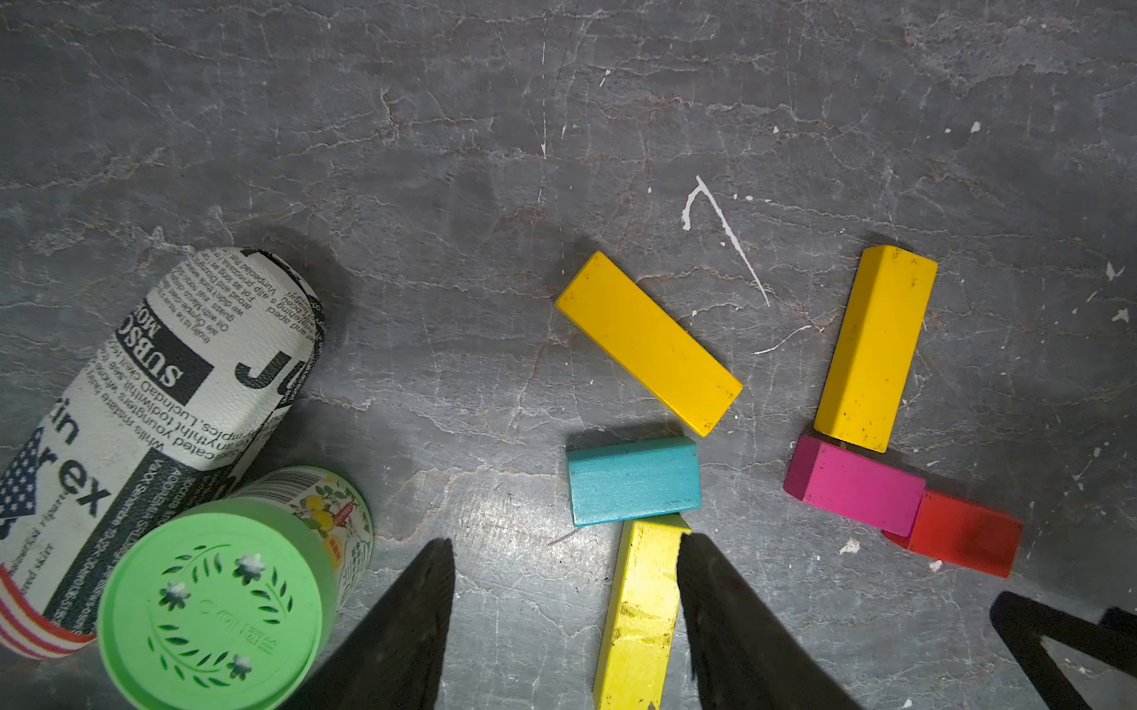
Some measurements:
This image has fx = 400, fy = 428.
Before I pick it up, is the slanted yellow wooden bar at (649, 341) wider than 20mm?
Yes.

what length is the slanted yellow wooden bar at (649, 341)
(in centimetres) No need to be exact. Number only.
9

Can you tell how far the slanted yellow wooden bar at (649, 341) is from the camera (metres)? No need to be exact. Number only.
0.18

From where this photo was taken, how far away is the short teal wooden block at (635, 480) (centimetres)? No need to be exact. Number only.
18

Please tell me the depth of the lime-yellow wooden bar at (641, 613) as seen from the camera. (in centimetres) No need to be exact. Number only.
19

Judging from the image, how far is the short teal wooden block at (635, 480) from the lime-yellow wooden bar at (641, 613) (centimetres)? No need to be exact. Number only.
6

